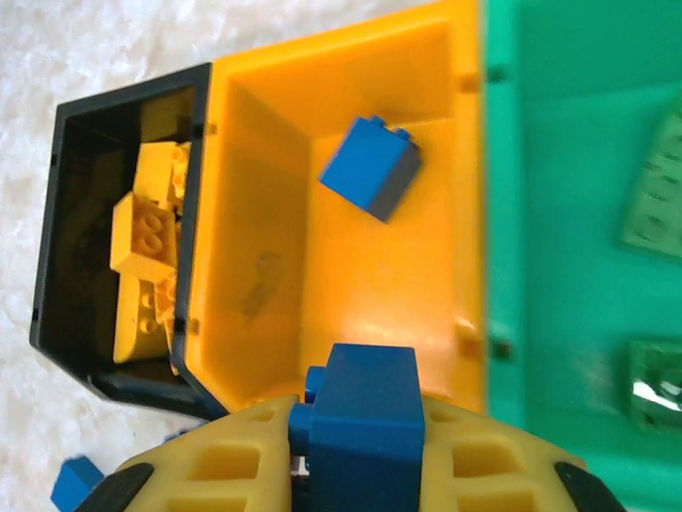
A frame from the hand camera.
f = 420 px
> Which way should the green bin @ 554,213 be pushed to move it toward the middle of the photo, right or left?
left
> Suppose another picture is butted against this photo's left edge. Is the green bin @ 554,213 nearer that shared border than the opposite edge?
no
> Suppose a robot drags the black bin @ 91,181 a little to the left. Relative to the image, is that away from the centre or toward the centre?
away from the centre
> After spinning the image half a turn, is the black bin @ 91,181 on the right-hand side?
yes
